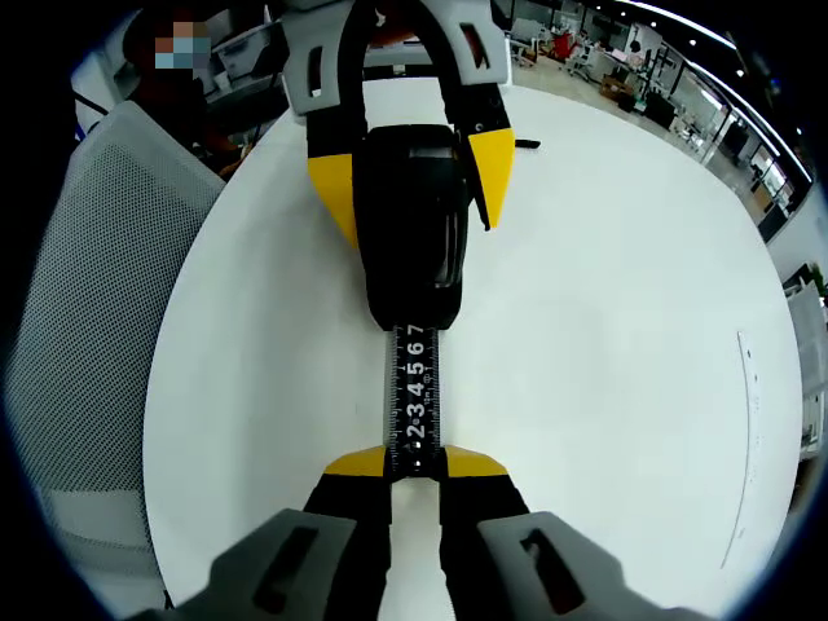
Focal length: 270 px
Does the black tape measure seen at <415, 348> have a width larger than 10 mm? Yes.
